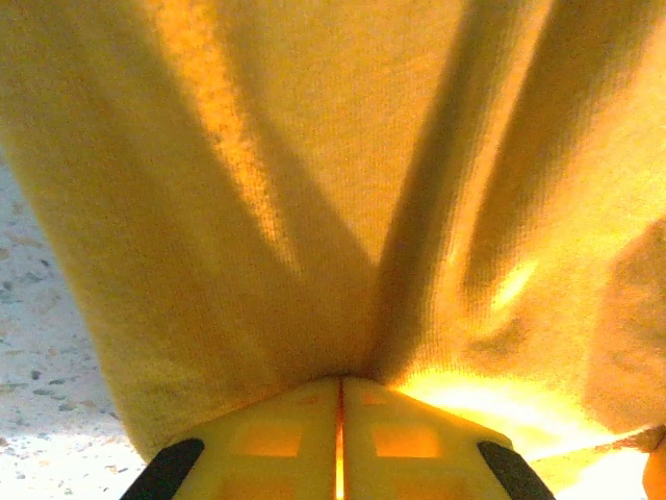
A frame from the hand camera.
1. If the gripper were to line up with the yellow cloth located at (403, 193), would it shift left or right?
Going by the photo, right.
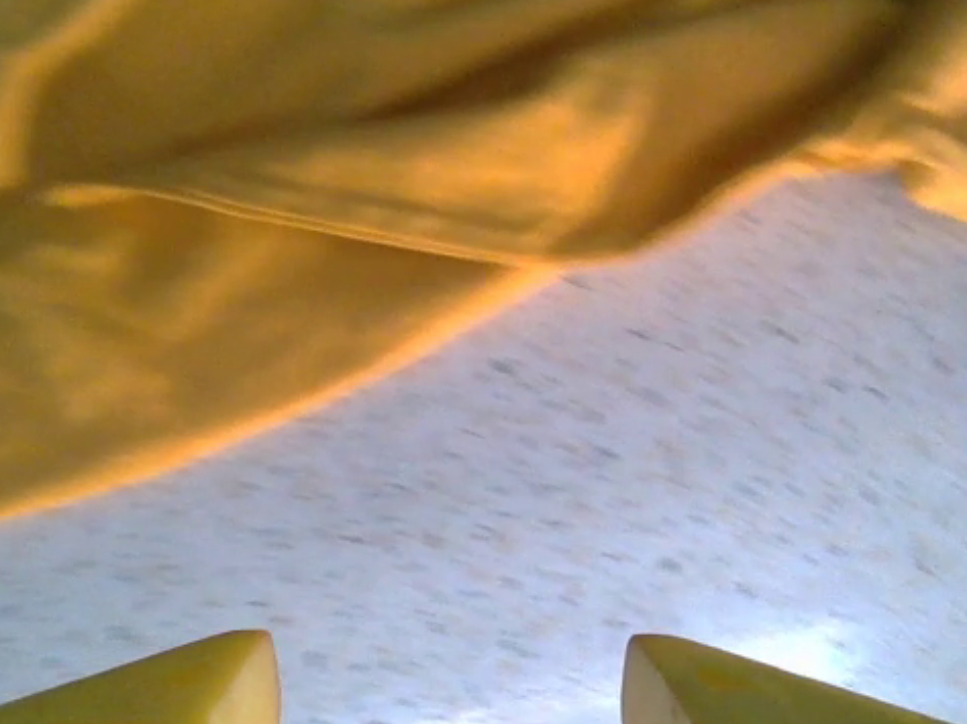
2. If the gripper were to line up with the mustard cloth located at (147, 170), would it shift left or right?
Going by the photo, left.
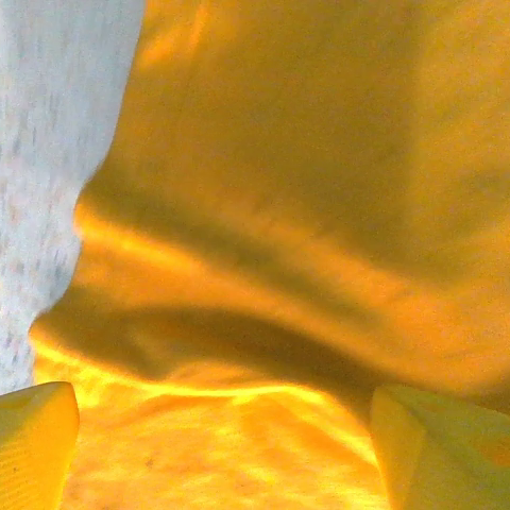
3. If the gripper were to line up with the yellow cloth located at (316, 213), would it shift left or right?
Going by the photo, right.
